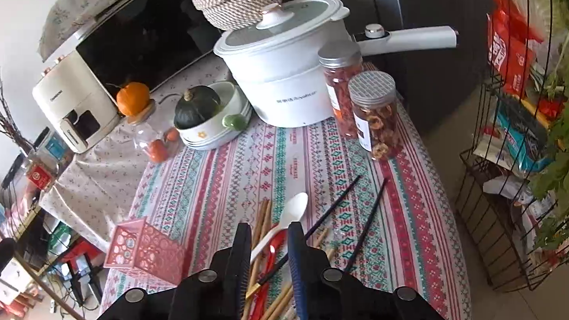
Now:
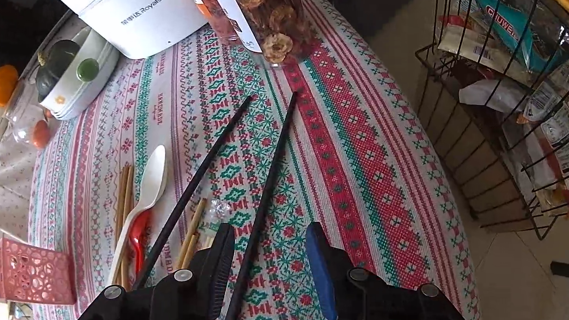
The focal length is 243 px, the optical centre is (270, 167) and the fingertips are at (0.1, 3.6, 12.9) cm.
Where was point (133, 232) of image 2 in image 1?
[272, 242]
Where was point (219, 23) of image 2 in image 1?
[344, 123]
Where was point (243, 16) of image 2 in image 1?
[368, 132]
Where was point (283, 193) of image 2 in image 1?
[374, 231]
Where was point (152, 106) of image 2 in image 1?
[288, 165]
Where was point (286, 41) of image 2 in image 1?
[385, 148]
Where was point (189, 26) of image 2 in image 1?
[320, 117]
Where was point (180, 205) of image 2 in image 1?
[311, 230]
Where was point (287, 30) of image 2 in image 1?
[387, 141]
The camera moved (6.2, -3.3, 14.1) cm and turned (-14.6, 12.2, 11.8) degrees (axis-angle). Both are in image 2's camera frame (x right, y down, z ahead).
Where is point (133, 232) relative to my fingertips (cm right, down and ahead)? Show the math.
Match in image 1: (272, 242)
Lens distortion: too large to triangulate
Depth by eye ~ 17.4 cm
Right of the camera ~ -11.4 cm
Down from the camera ~ 5.4 cm
From the fingertips = (right, down, depth) - fingertips = (-11.4, 5.4, 17.4) - (0.1, 3.6, 12.9) = (-11.5, 1.8, 4.5) cm
Between the fingers? no
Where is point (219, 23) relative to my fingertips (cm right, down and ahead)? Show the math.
Match in image 1: (344, 123)
Lens distortion: too large to triangulate
Depth by eye ~ 19.3 cm
Right of the camera ~ -4.8 cm
Down from the camera ~ -13.5 cm
From the fingertips = (right, down, depth) - fingertips = (-4.8, -13.5, 19.3) - (0.1, 3.6, 12.9) = (-4.9, -17.1, 6.4) cm
Between the fingers? no
